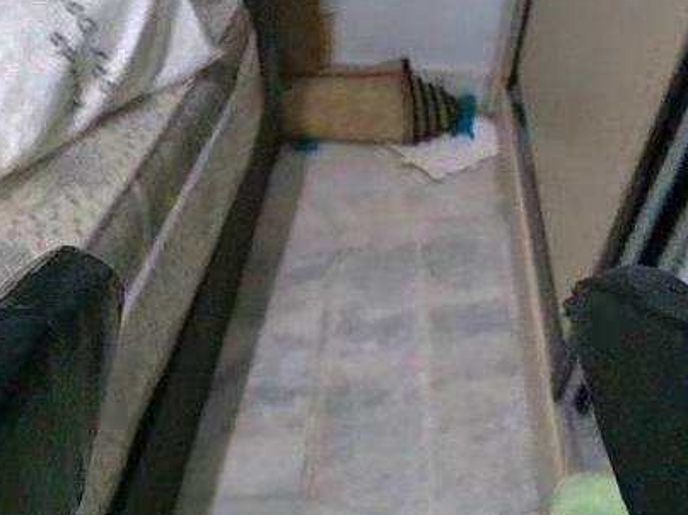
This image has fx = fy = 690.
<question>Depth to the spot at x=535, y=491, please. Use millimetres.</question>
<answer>892</answer>
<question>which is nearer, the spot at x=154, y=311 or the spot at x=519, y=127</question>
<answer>spot at x=154, y=311</answer>
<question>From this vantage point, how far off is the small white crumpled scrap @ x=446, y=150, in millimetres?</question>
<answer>1426</answer>
